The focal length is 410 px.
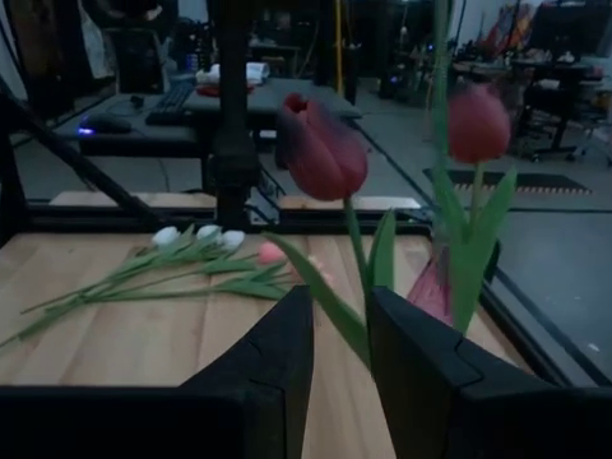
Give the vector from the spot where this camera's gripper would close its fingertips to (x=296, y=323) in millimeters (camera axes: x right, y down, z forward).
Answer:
(-12, -1, -28)

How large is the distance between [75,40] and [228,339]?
4.29 m

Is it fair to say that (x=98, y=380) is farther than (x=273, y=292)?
No

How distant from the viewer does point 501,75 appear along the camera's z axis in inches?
168.67

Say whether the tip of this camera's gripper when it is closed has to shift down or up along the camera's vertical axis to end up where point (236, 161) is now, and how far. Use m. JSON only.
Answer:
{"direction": "up", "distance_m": 0.128}

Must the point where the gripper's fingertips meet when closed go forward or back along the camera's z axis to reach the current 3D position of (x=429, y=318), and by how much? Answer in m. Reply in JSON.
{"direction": "back", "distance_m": 0.025}

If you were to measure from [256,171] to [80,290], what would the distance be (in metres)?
0.32

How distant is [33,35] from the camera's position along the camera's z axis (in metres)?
3.40

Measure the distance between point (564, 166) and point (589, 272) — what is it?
2194 mm

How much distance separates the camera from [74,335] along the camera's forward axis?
0.48 metres

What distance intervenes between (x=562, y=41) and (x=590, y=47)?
0.837 ft

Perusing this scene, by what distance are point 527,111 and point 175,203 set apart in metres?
4.44

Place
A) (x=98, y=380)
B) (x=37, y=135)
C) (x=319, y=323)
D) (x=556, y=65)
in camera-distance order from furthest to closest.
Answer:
(x=556, y=65) > (x=37, y=135) > (x=319, y=323) > (x=98, y=380)

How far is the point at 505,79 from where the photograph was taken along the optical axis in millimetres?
4288

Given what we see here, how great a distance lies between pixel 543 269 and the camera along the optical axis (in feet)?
7.63

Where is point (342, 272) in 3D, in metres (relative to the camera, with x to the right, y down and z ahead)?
(0.056, 0.066, 0.644)

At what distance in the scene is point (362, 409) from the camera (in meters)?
0.42

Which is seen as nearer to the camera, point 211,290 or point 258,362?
point 258,362

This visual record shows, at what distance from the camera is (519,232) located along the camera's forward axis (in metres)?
2.72

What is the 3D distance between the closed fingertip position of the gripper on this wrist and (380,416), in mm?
353

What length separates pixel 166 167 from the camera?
1.04 metres

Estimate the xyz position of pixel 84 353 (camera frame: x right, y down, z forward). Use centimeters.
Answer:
(-24.7, 13.9, 45.7)

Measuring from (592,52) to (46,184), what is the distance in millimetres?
4783

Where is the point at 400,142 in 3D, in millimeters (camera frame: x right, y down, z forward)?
(1023, -940, 4484)

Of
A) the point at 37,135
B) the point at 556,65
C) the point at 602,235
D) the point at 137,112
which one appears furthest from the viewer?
the point at 556,65

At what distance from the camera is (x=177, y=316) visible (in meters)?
0.52

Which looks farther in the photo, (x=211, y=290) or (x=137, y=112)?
(x=137, y=112)
